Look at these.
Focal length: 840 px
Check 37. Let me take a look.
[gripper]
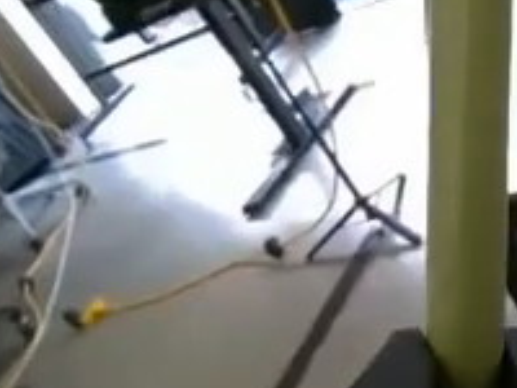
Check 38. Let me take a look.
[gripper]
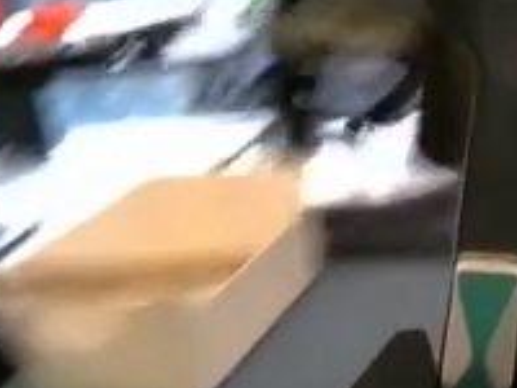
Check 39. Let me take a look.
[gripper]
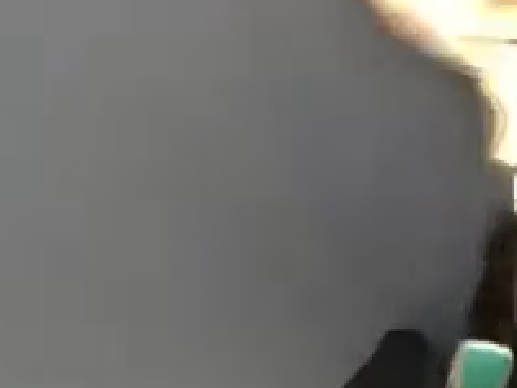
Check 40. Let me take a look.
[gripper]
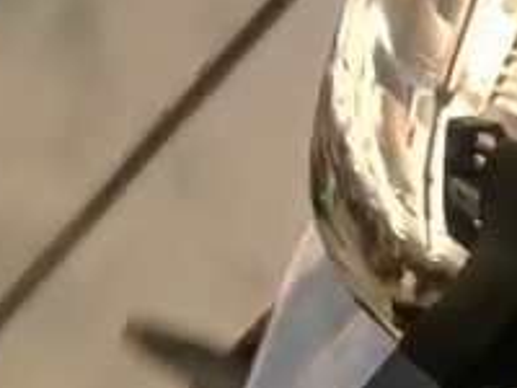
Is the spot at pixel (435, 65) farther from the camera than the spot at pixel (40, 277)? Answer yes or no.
no

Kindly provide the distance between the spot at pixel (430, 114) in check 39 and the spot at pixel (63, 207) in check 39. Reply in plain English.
The segment joining the spot at pixel (430, 114) in check 39 and the spot at pixel (63, 207) in check 39 has a length of 0.04 m.

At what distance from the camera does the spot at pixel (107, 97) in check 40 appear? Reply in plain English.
The image puts the spot at pixel (107, 97) in check 40 at a depth of 1.94 m.

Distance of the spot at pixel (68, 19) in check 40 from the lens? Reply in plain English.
The distance between the lens and the spot at pixel (68, 19) in check 40 is 2.16 m.

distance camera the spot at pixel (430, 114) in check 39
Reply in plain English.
The camera is separated from the spot at pixel (430, 114) in check 39 by 0.08 m.

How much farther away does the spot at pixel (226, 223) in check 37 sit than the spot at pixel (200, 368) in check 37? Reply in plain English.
Relative to the spot at pixel (200, 368) in check 37, the spot at pixel (226, 223) in check 37 is further back by 0.63 m.

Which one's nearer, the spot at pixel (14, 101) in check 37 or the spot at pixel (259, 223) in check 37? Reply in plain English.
Out of the spot at pixel (14, 101) in check 37 and the spot at pixel (259, 223) in check 37, closest to the camera is the spot at pixel (259, 223) in check 37.

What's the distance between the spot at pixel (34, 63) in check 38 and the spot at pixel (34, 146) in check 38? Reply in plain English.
The distance from the spot at pixel (34, 63) in check 38 to the spot at pixel (34, 146) in check 38 is 1.67 m.

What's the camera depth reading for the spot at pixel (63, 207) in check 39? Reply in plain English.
The depth of the spot at pixel (63, 207) in check 39 is 0.10 m.

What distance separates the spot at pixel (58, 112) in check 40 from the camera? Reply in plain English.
The camera sees the spot at pixel (58, 112) in check 40 at a depth of 2.03 m.

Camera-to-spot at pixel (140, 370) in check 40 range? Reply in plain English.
The spot at pixel (140, 370) in check 40 has a depth from the camera of 1.54 m.

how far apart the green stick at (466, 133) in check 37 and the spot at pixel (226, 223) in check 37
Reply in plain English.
The 3D distance between the green stick at (466, 133) in check 37 and the spot at pixel (226, 223) in check 37 comes to 2.81 m.

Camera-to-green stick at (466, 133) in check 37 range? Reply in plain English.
The green stick at (466, 133) in check 37 lies at roughly 0.08 m from the camera.

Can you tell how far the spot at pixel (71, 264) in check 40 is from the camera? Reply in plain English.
The spot at pixel (71, 264) in check 40 is at a depth of 1.78 m.

